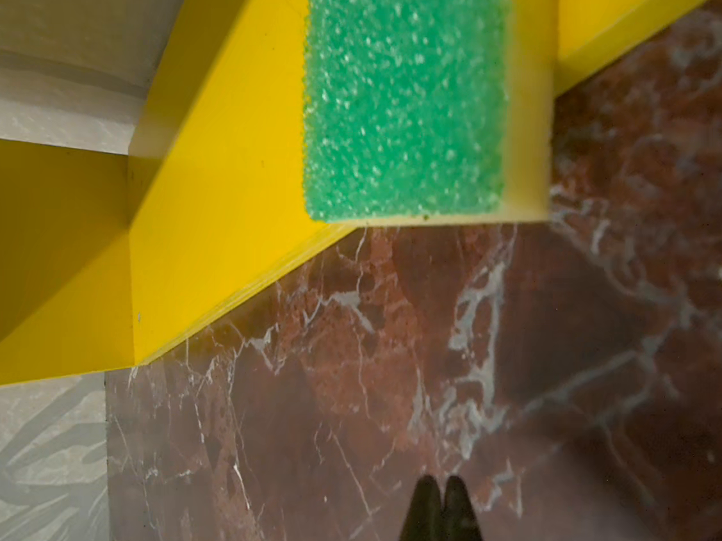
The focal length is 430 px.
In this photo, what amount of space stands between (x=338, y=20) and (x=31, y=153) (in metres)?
0.435

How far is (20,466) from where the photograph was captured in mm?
682

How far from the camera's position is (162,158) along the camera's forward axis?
0.357 metres

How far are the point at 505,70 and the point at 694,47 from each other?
37 millimetres

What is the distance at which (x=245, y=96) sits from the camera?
22.1 centimetres

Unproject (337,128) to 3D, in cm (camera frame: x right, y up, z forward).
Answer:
(-0.5, 3.5, 11.3)

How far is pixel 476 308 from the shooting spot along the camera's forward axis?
0.387 feet

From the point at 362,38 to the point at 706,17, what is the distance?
0.240 feet

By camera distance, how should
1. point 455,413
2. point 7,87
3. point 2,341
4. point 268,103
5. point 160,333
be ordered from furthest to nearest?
point 7,87 → point 2,341 → point 160,333 → point 268,103 → point 455,413

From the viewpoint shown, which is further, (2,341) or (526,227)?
(2,341)

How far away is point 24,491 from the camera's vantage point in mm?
680

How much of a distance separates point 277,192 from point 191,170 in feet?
0.417

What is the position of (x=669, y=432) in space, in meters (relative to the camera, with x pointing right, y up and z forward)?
(0.061, -0.030, 0.077)

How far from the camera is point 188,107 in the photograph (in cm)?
30.0

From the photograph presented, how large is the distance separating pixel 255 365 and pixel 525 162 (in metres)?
0.198

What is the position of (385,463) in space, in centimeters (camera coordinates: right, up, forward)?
(1.0, -6.2, 15.4)

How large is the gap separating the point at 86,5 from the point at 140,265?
0.637 feet

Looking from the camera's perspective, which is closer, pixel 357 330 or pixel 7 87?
pixel 357 330

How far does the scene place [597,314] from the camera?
89 mm

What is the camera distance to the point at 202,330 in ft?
1.053

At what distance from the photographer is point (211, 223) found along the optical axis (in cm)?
26.8

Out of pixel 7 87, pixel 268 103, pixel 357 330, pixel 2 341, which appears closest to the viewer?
pixel 357 330

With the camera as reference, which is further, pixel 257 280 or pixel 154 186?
pixel 154 186
